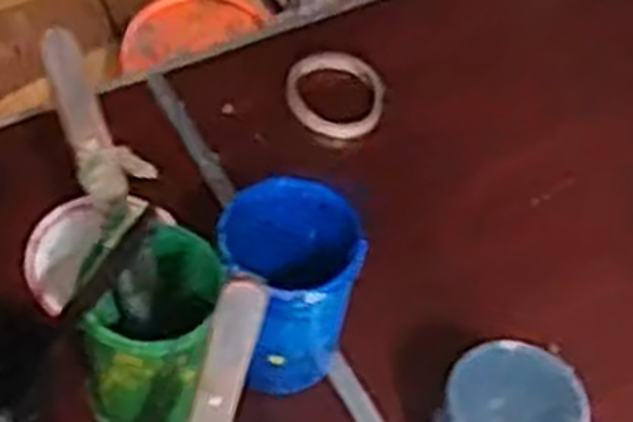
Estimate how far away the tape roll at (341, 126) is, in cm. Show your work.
Edge pixels: (285, 97), (385, 97)
Actual span ≈ 9.1 cm
Span in pixels = 385 − 285 = 100 px
Focal length ≈ 1190 px
Depth = focal length × actual span / span in pixels = 1190 × 9.1 / 100 = 108.3 cm
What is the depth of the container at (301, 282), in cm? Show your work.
Edge pixels: (288, 175), (288, 395)
Actual span ≈ 16.0 cm
Span in pixels = 395 − 175 = 220 px
Depth = focal length × actual span / span in pixels = 1190 × 16.0 / 220 = 86.5 cm
